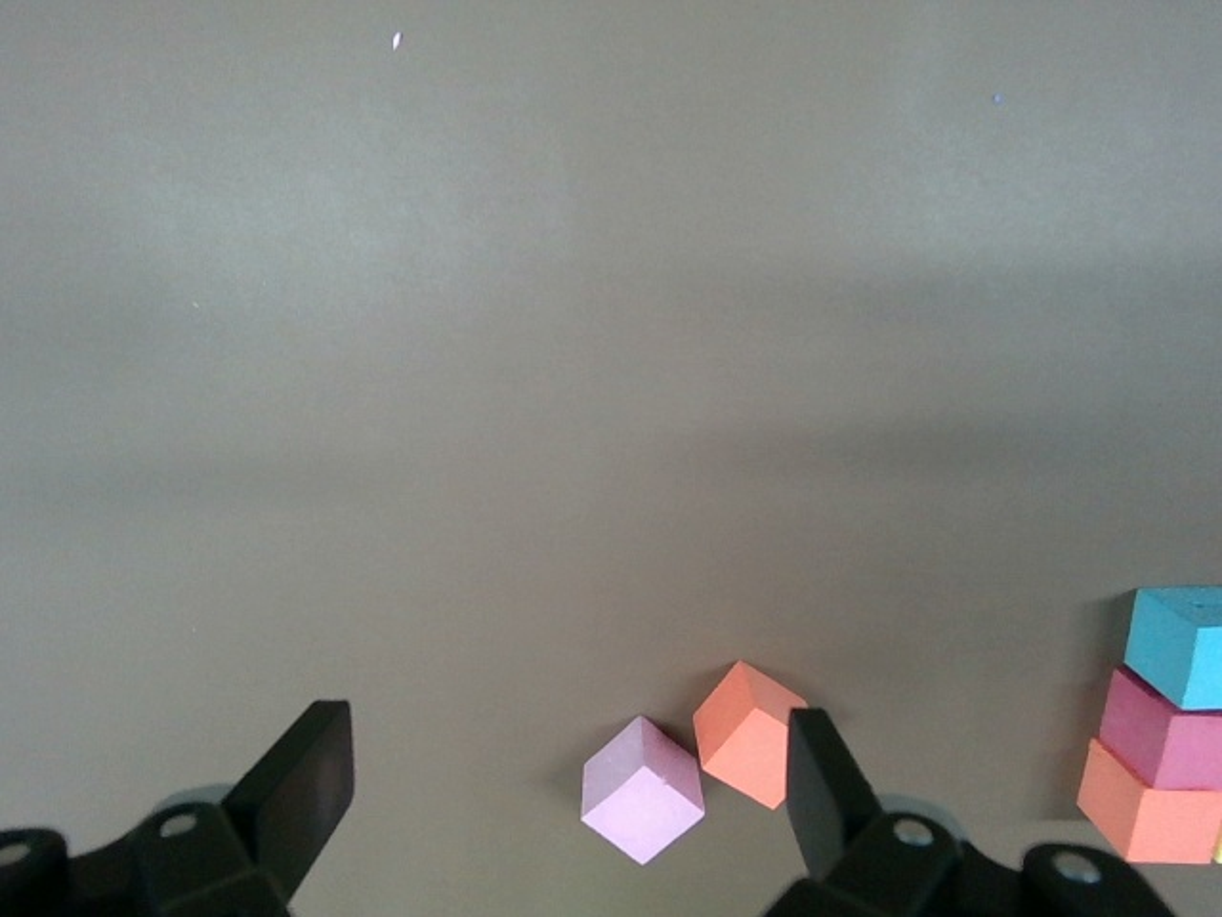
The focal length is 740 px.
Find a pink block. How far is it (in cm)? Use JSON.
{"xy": [646, 791], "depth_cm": 50.5}
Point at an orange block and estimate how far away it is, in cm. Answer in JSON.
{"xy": [751, 732], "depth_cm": 49.2}
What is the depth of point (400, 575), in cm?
52.5
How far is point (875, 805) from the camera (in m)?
0.115
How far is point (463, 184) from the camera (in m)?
0.453
